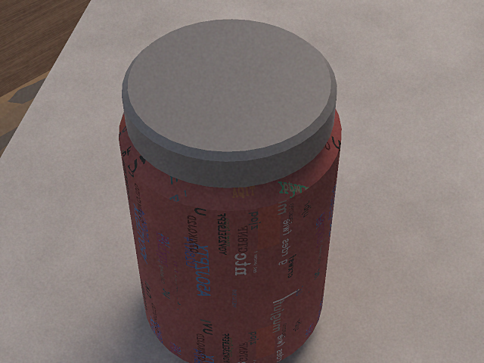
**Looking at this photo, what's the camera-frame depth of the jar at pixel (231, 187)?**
250 mm.

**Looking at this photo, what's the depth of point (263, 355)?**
313 mm.

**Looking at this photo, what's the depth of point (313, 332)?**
337 mm.

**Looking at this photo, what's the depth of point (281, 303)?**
293 mm.

